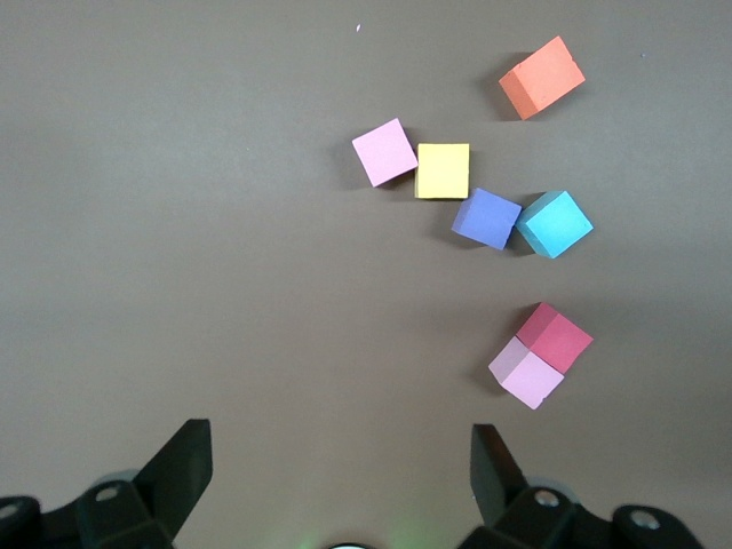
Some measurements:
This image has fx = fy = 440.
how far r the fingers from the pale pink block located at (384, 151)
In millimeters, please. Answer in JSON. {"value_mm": 417}
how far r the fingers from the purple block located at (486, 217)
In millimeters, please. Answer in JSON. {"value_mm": 427}
